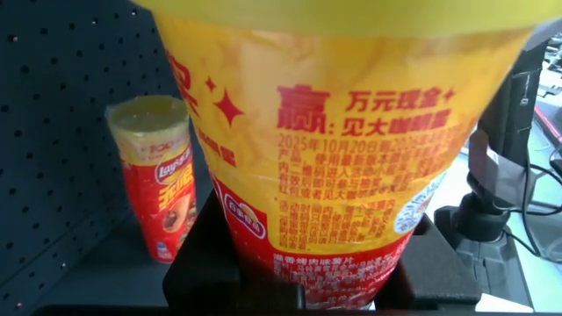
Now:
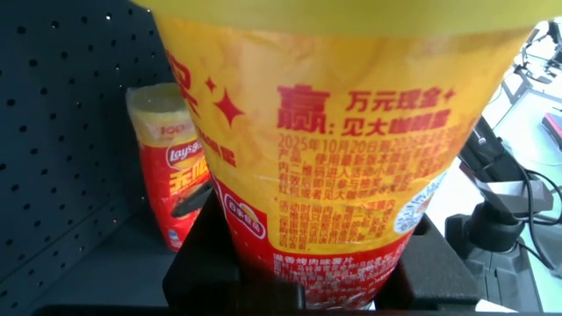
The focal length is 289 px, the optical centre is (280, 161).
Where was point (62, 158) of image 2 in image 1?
[33, 176]
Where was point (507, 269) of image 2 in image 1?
[495, 257]
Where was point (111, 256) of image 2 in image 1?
[95, 271]
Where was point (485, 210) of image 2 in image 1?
[471, 201]
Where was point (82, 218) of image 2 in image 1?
[61, 235]
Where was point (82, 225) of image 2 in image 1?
[61, 242]
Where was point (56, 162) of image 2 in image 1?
[27, 181]
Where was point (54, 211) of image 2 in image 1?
[29, 230]
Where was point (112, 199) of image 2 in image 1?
[92, 213]
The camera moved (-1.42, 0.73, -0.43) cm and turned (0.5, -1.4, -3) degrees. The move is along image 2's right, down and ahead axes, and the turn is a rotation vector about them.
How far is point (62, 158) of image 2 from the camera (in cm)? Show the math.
Match in image 1: (33, 176)
Lens distortion: small
With the camera's turn undone = (33, 176) rotated by (-0.5, 1.4, 3) degrees = (44, 166)
Parallax in x = 44 - 62 = -18 px
Pixels from centre = 44 - 280 = -236 px
Depth = (focal length * move right - pixels from centre * move ahead) / parallax = (289 * (-1.42) - (-236) * (-0.43)) / (-18) = (-410.38 - 101.48) / (-18) = -511.86 / (-18) = 28.4 cm
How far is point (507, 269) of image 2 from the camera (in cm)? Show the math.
Match in image 1: (495, 257)
Lens distortion: small
With the camera's turn undone = (495, 257) rotated by (-0.5, 1.4, 3) degrees = (501, 273)
Parallax in x = 501 - 507 = -6 px, too small to triangulate
Depth ≈ 51.0 cm
